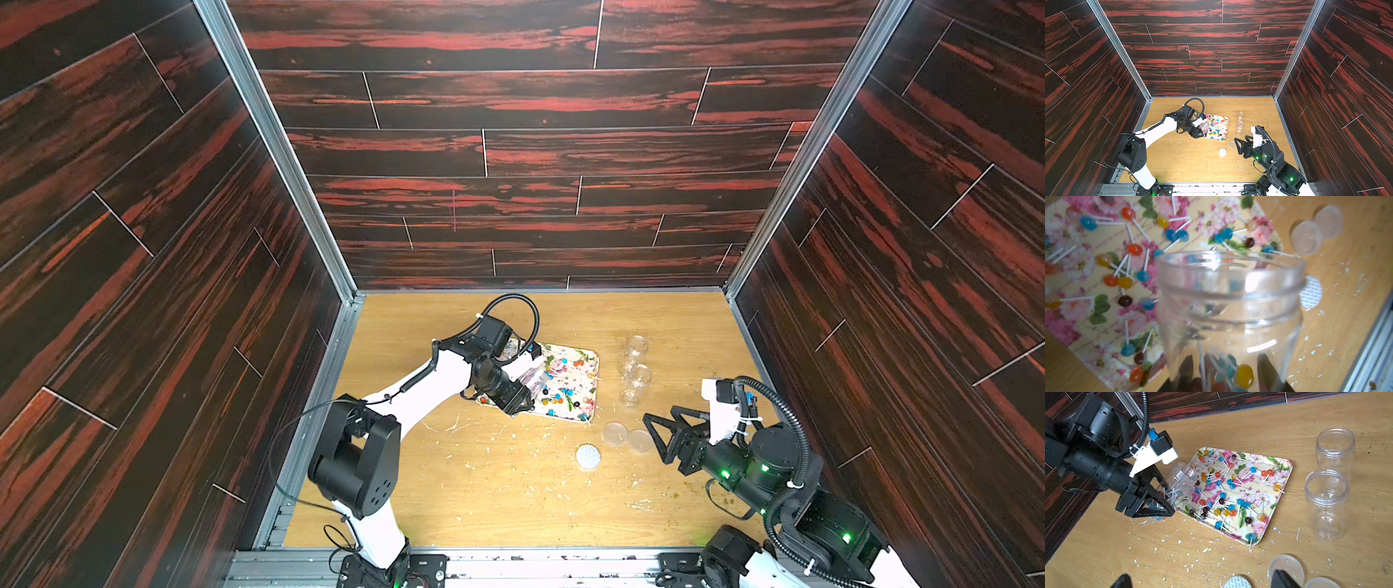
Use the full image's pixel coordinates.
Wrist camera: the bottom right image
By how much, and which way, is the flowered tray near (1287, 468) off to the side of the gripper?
right by 20.3 cm
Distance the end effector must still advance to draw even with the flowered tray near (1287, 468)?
roughly 34.8 cm
